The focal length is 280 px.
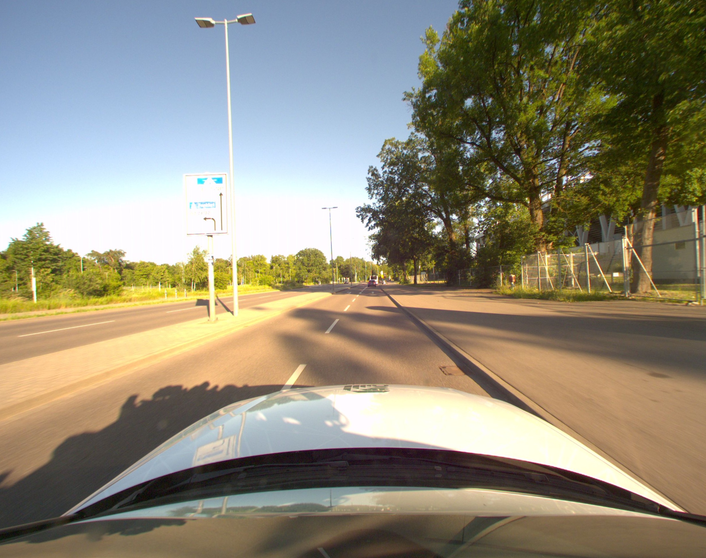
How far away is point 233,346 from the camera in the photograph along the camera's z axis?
667 cm

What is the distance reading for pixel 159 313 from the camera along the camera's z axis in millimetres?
14646

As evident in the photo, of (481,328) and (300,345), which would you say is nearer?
(300,345)

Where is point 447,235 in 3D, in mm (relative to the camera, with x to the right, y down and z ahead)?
(12860, -5794, 36859)

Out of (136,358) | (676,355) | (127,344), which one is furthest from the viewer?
(127,344)

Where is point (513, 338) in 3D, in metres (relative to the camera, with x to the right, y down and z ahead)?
(3.59, 1.31, 6.02)

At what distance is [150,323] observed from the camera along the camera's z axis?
10.8m

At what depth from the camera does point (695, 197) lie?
23.0 meters

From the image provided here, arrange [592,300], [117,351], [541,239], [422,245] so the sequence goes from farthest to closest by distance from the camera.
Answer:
[422,245]
[541,239]
[592,300]
[117,351]

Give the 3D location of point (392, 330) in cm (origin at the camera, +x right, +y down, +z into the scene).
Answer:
(121, 155, 831)

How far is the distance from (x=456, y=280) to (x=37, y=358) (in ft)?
116

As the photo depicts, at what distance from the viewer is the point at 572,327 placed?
652cm

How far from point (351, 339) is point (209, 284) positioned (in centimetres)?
3818

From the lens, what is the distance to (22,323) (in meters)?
11.6

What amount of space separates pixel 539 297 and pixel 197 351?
1475cm

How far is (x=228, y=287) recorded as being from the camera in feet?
157

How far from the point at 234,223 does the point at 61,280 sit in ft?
76.8

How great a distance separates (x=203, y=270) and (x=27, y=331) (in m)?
28.4

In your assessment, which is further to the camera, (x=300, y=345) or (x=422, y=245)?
(x=422, y=245)

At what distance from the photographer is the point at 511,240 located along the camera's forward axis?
3404 cm

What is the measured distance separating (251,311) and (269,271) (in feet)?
185

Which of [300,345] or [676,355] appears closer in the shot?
[676,355]

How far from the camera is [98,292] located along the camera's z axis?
23.1 metres
